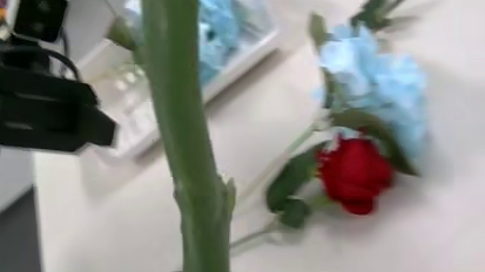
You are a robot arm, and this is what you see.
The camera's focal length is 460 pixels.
If the camera pans right, will the red flower at (x=356, y=174) drift toward the middle of the frame?
Answer: Yes
If you rotated this photo by 180 degrees, would the blue flower at (x=398, y=93) be the lower of the two, compared with the red flower at (x=356, y=174)?
Answer: Yes
